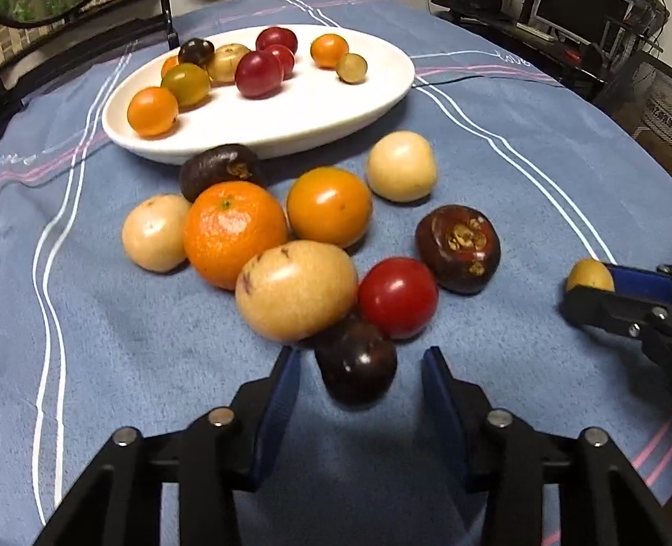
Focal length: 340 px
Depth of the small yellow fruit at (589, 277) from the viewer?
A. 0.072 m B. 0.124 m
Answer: B.
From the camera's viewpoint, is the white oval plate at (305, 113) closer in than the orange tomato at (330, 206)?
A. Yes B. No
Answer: B.
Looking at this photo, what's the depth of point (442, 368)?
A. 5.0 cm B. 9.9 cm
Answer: B.
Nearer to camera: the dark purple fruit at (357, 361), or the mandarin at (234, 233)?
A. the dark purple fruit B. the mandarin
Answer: A.
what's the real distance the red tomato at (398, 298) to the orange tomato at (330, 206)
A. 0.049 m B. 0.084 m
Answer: A.
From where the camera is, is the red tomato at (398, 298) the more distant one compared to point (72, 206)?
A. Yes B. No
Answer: B.
